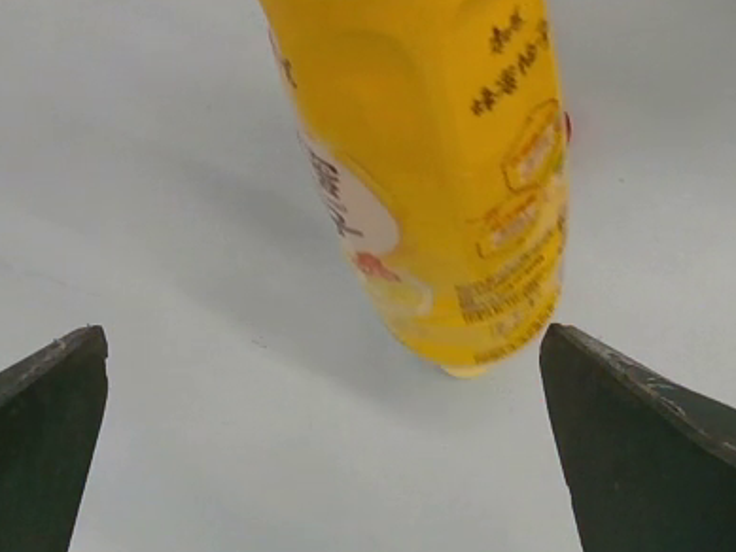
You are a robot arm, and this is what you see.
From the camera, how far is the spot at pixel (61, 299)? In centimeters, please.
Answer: around 45.8 centimeters
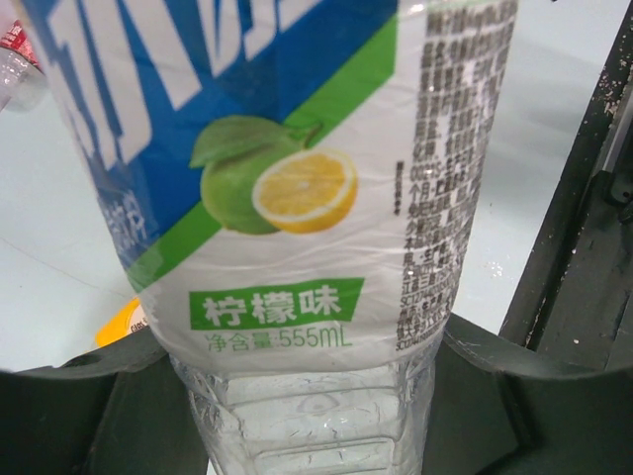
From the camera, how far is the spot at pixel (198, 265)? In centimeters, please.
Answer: around 6.3 centimeters
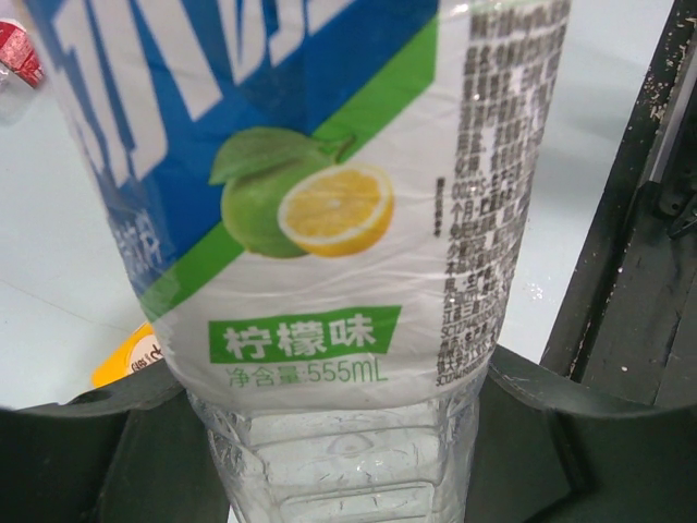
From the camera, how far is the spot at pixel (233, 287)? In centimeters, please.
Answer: around 6.1 centimeters
